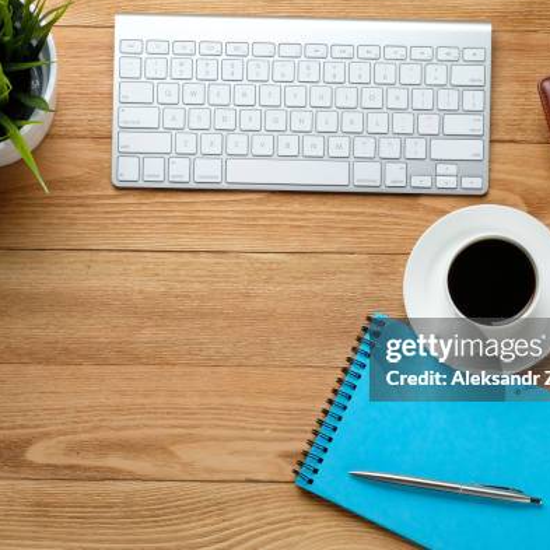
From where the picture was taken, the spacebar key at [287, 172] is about 98 centimetres away.
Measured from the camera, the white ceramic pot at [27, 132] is 94 centimetres away.
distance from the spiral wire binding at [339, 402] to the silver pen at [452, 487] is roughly 10 centimetres
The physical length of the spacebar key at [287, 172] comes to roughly 9 centimetres.
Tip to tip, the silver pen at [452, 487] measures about 14 centimetres.
